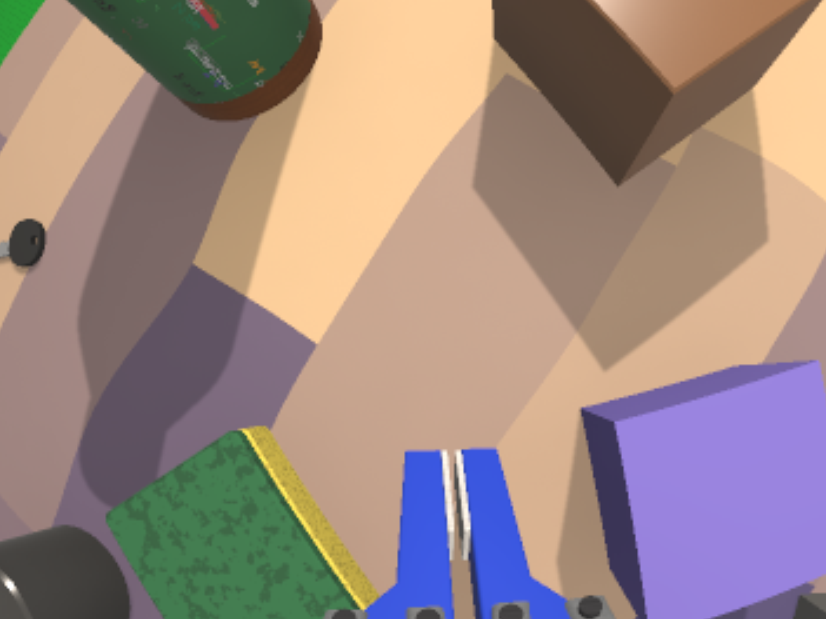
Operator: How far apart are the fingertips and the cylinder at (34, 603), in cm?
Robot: About 12.7 cm straight-line.
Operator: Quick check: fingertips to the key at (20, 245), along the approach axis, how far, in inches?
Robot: 2.9 in more.
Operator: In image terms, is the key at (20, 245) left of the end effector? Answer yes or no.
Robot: yes
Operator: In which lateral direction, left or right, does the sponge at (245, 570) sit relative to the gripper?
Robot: Left!
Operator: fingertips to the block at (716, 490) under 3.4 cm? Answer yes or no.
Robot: no
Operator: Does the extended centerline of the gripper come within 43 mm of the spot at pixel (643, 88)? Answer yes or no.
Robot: no
